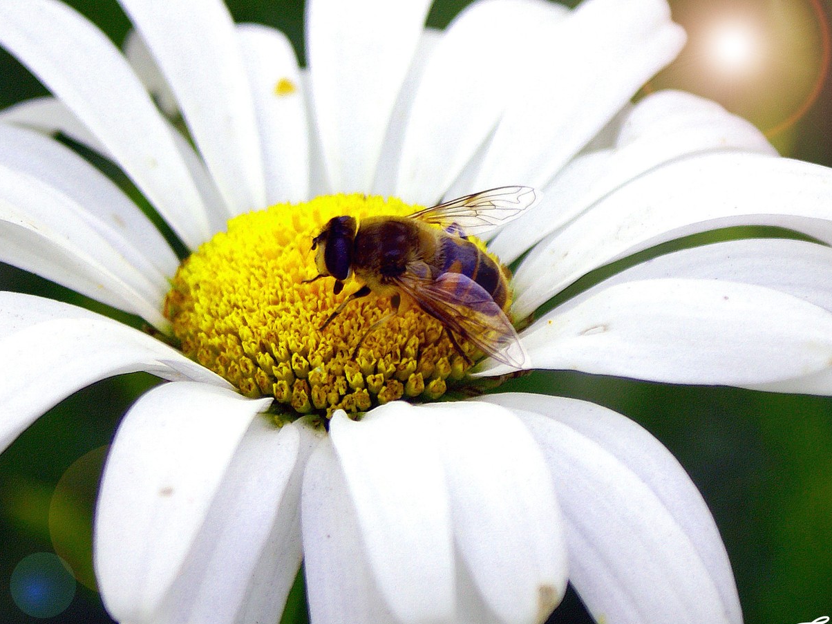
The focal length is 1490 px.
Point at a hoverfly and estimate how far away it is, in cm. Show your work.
Location: (431, 267)
Edge pixels: (315, 238), (510, 287)
Apparent size = sqrt((510 - 315)^2 + (287 - 238)^2) = 201 px
True size: about 1.4 cm
Distance = focal length * true size / apparent size = 1490 * 1.4 / 201 = 10.4 cm
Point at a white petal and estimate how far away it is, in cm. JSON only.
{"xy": [692, 333], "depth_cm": 8.9}
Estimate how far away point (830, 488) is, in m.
0.113
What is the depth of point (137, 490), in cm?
8.0
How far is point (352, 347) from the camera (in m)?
0.105
